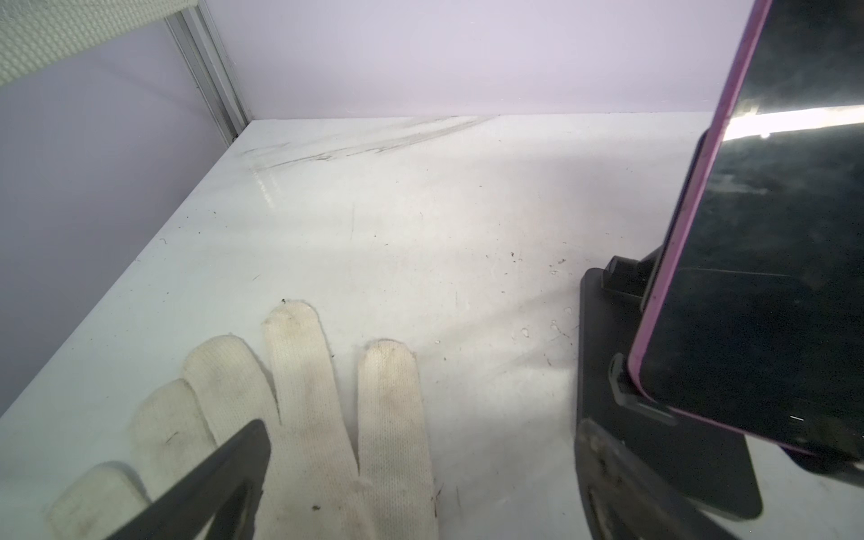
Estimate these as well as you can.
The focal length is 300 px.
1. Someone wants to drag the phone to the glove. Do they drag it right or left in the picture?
Left.
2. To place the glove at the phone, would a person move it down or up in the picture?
Up.
